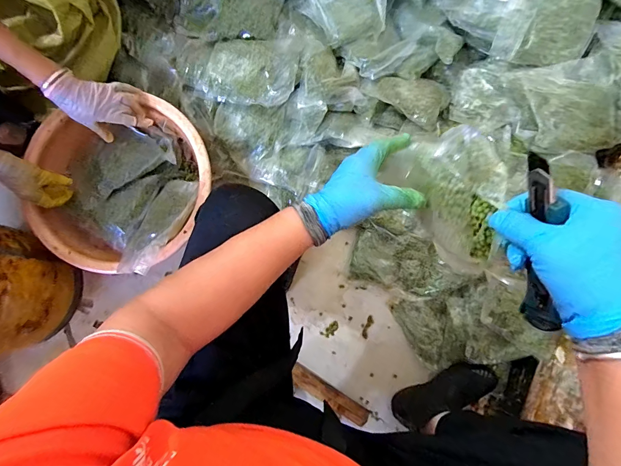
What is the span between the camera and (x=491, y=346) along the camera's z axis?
75.7 cm

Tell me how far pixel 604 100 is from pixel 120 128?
3.302ft

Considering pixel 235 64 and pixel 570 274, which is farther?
pixel 235 64

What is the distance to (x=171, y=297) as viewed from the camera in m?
0.321

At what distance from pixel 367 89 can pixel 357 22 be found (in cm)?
17.2

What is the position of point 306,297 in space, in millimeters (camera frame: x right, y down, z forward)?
(-13, 162, 862)

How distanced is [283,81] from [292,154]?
0.164 m

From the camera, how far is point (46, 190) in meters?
0.645

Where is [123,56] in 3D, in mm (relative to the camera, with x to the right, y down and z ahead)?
(-474, -448, 818)

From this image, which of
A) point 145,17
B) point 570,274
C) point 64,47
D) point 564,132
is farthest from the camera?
point 145,17

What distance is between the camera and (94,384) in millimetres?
241

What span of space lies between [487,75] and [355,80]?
0.318 m

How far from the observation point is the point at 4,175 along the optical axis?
57.4cm

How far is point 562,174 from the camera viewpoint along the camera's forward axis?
2.392 ft

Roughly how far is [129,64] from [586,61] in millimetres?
1057

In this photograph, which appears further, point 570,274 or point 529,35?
point 529,35

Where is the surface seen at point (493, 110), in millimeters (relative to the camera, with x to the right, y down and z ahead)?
(428, -289, 802)

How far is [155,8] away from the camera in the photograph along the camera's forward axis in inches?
33.15

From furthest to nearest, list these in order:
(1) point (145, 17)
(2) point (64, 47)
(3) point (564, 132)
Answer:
1. (1) point (145, 17)
2. (3) point (564, 132)
3. (2) point (64, 47)

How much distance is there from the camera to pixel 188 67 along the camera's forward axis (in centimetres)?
77.2

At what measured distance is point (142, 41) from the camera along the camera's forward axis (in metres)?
0.863

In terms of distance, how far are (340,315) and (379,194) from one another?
530 millimetres

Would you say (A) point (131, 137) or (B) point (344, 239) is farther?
(B) point (344, 239)
